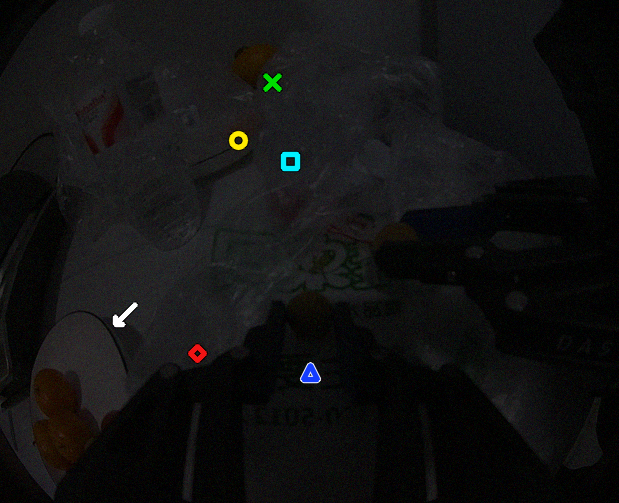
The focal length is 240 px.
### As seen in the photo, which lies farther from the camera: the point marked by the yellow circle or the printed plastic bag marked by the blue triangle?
The point marked by the yellow circle

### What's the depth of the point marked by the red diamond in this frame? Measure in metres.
~0.116 m

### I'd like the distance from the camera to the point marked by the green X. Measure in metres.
~0.129 m

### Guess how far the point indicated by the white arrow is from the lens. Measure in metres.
~0.143 m

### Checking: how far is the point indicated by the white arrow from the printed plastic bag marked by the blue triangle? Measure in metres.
~0.164 m

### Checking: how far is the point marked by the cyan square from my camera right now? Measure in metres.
~0.155 m

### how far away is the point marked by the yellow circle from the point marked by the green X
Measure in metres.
~0.119 m

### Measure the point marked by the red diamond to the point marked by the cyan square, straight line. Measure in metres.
~0.137 m

